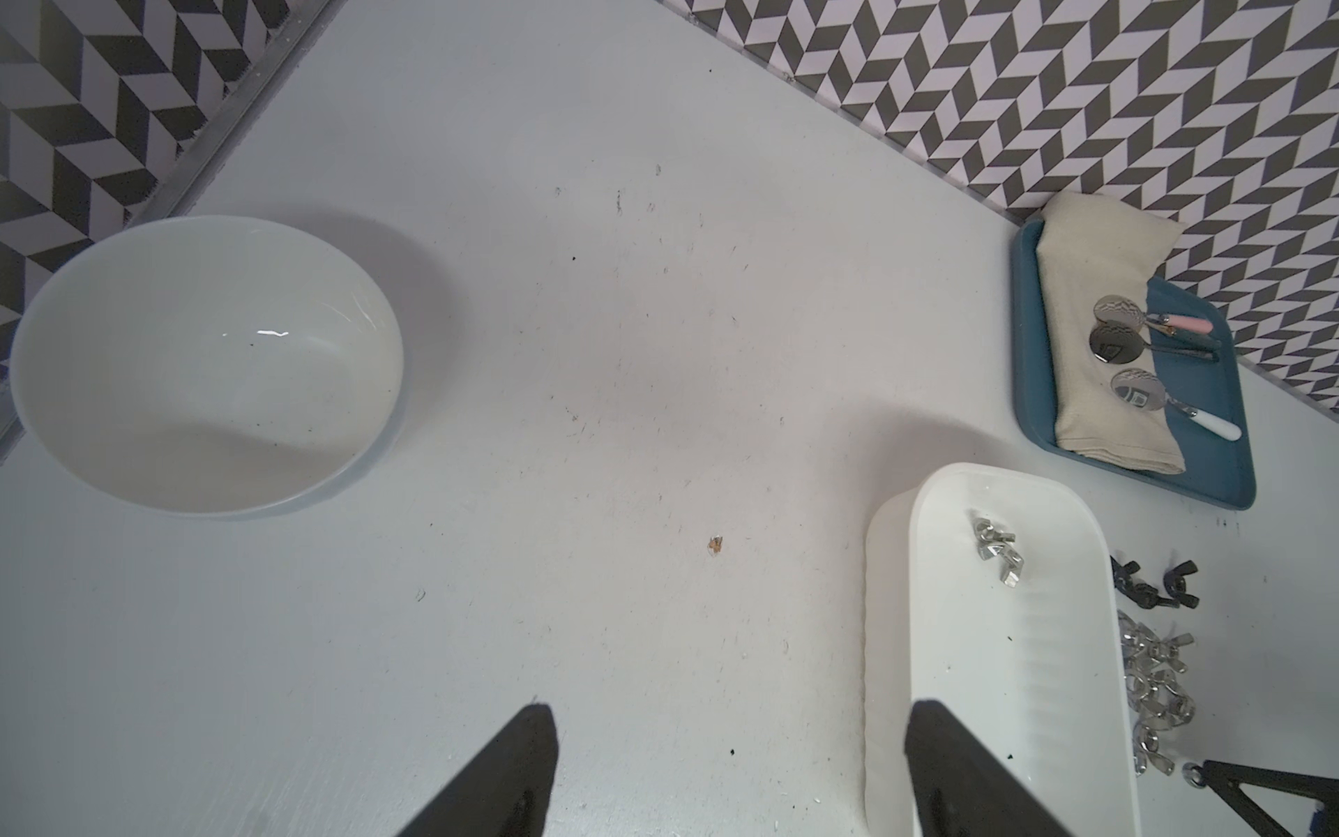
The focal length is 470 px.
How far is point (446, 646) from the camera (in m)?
0.25
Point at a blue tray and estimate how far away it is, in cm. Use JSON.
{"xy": [1215, 480], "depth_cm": 47.1}
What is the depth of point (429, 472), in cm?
26.7
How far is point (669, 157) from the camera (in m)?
0.38
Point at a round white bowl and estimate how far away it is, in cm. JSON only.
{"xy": [206, 358], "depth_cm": 24.1}
